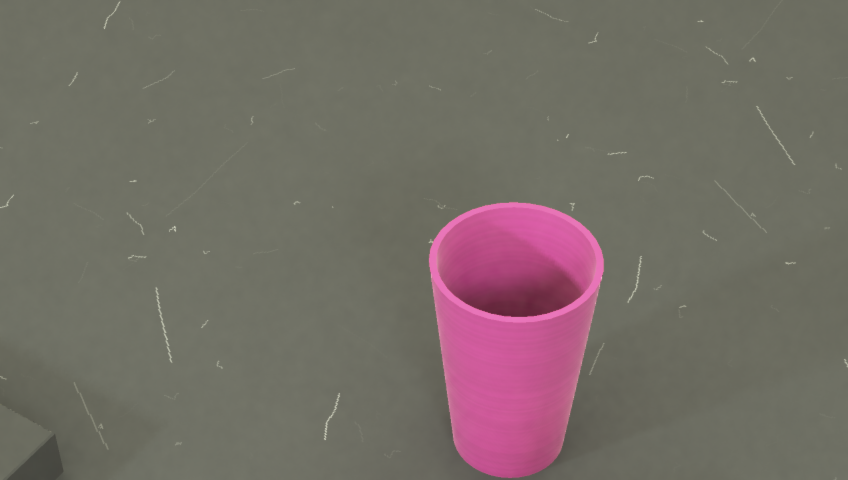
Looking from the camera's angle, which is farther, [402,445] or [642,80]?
[642,80]

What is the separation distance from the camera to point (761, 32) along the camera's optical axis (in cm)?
100.6

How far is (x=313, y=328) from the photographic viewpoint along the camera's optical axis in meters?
0.828

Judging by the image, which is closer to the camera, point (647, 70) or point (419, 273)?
point (419, 273)

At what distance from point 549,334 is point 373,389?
0.138m

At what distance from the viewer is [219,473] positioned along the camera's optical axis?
762 millimetres

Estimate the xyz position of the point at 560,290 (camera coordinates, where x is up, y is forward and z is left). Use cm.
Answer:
(-2.2, 74.4, -5.9)

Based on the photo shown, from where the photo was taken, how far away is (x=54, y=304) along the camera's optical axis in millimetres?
841

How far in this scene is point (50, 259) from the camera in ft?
2.837

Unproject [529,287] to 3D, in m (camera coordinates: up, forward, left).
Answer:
(-0.021, 0.753, -0.046)

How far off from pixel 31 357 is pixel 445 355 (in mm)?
216

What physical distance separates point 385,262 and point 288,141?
0.110 m

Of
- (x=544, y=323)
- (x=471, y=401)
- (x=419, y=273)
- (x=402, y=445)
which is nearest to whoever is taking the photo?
(x=544, y=323)

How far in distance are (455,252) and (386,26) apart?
314 mm

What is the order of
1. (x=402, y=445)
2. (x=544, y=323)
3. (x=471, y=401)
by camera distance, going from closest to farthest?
(x=544, y=323), (x=471, y=401), (x=402, y=445)

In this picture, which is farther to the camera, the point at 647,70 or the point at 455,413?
the point at 647,70

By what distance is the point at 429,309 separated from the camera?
0.838 meters

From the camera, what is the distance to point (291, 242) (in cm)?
87.3

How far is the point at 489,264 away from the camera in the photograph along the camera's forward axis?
2.444ft

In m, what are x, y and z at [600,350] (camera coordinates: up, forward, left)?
(-0.053, 0.817, -0.084)

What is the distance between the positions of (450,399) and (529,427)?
3.8 centimetres

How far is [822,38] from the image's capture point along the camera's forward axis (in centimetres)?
100.1

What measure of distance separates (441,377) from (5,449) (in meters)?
0.202
